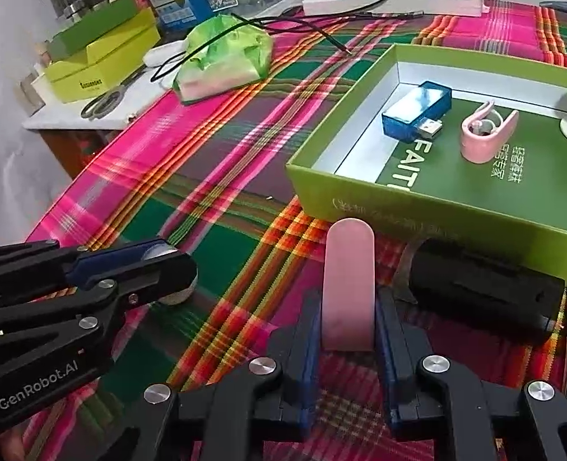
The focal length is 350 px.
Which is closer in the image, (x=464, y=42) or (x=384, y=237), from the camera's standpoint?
(x=384, y=237)

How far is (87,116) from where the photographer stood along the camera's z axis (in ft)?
1.417

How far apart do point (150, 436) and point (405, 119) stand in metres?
0.192

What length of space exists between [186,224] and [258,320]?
88mm

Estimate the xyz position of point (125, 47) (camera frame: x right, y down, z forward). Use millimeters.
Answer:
(-281, -298, 480)

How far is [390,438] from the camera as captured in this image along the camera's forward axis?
10.3 cm

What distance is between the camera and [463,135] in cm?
16.2

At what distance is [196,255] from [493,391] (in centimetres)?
16.2

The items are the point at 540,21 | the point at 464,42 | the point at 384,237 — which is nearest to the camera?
the point at 384,237

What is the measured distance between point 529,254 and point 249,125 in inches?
8.69

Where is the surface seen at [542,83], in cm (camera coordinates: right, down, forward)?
(16.6, -9.7, 16.3)

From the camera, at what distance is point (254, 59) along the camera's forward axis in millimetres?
300

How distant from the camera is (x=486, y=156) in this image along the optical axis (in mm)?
160

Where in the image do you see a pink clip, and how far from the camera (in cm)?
(349, 285), 11.3 cm

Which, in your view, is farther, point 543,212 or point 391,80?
point 391,80

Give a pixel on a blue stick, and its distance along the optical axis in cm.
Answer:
(416, 111), 18.5 cm

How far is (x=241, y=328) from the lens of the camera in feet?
0.501

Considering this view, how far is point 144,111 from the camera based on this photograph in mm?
365

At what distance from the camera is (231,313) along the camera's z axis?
16.0cm
